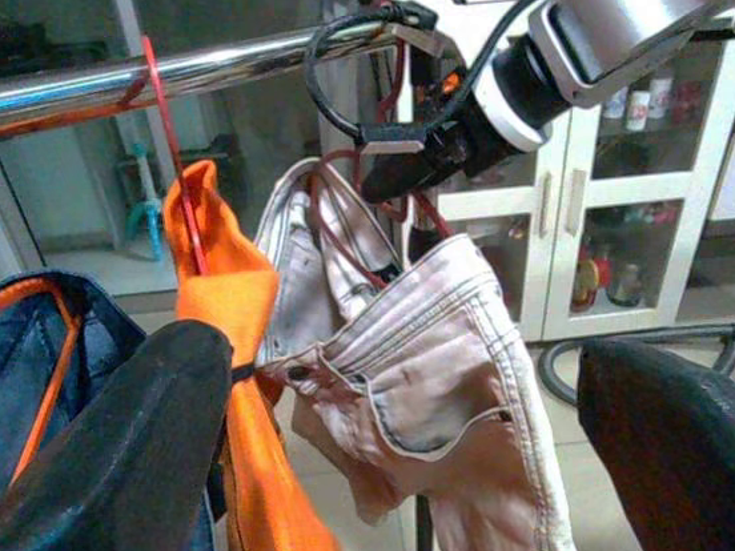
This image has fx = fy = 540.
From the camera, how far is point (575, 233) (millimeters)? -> 1205
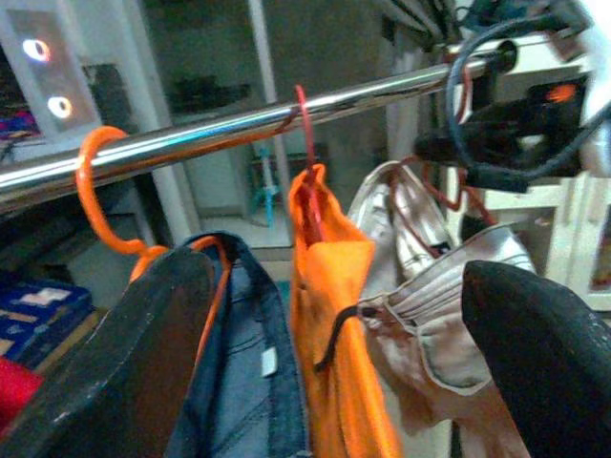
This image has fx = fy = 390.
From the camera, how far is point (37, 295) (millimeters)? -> 931
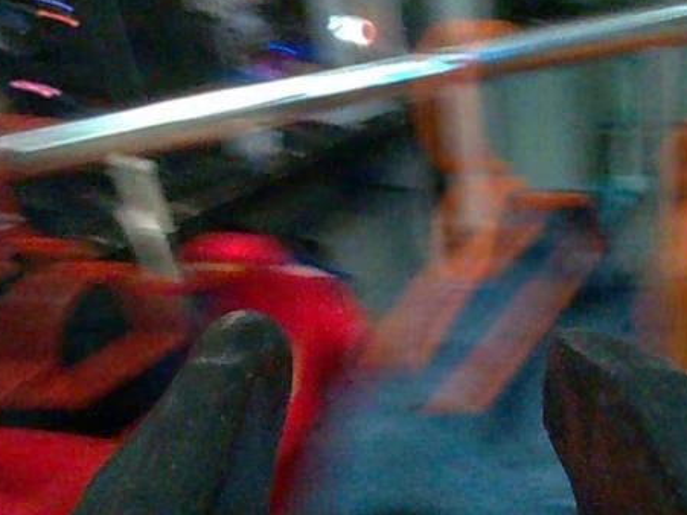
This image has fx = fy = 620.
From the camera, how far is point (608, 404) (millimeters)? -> 75
